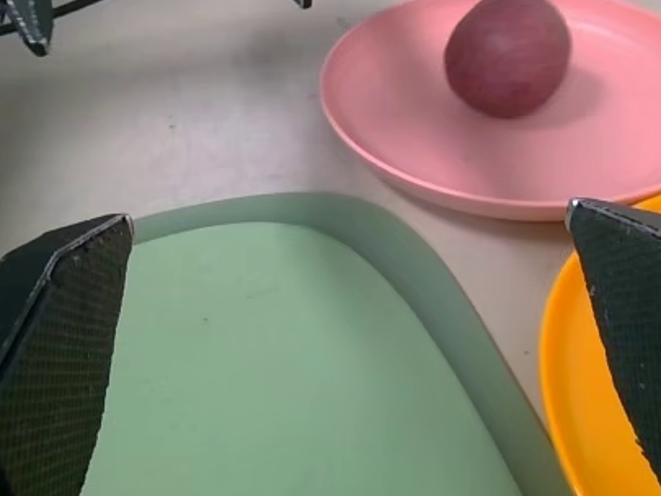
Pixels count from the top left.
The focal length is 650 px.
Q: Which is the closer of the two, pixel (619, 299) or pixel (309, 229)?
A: pixel (619, 299)
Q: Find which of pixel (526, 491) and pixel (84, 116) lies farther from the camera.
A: pixel (84, 116)
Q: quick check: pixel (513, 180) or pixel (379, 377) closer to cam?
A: pixel (379, 377)
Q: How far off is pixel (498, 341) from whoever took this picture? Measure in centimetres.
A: 24.3
